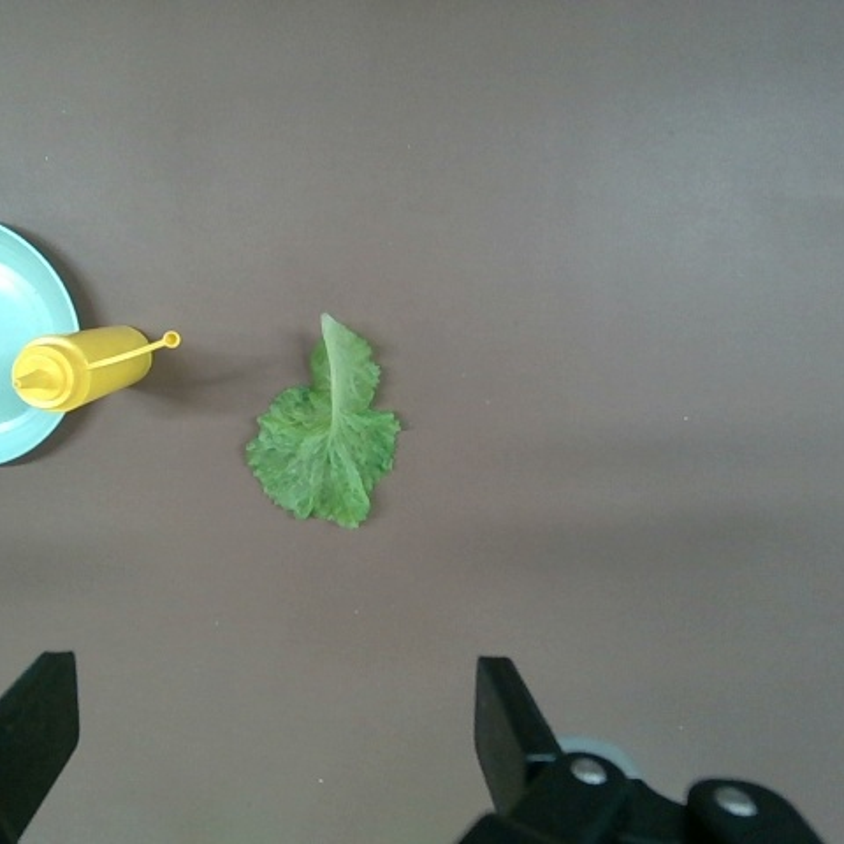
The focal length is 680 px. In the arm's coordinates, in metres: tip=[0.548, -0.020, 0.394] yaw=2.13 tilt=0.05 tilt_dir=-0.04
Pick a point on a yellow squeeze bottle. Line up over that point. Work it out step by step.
Yellow squeeze bottle: at (64, 370)
Spot straight below the gripper: (324, 422)
Offset right in the image ≈ -0.148 m
Offset up in the image ≈ 0.055 m
Image right, in the arm's axes = (cos(yaw), sin(yaw)) = (cos(2.13), sin(2.13)) = (-0.531, 0.848)
Image up, in the arm's axes = (-sin(yaw), cos(yaw)) = (-0.848, -0.531)
Move = offset right × image right + offset up × image up = -0.148 × (-0.531, 0.848) + 0.055 × (-0.848, -0.531) = (0.032, -0.155) m
Goal = tip + move = (0.548, -0.020) + (0.032, -0.155) = (0.580, -0.175) m
Distance to move = √(0.032² + (-0.155)²) = 0.158 m
Lined up before the move (within 0.02 m)? 0.158 ≥ 0.02, so no
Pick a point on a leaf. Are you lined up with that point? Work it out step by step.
Leaf: at (320, 452)
Spot straight below the gripper: (324, 422)
Offset right in the image ≈ -0.002 m
Offset up in the image ≈ -0.024 m
Image right, in the arm's axes = (cos(yaw), sin(yaw)) = (cos(2.13), sin(2.13)) = (-0.531, 0.848)
Image up, in the arm's axes = (-sin(yaw), cos(yaw)) = (-0.848, -0.531)
Move = offset right × image right + offset up × image up = -0.002 × (-0.531, 0.848) + (-0.024) × (-0.848, -0.531) = (0.021, 0.011) m
Goal = tip + move = (0.548, -0.020) + (0.021, 0.011) = (0.569, -0.009) m
Distance to move = √(0.021² + 0.011²) = 0.024 m
Lined up (within 0.02 m)? 0.024 ≥ 0.02, so no
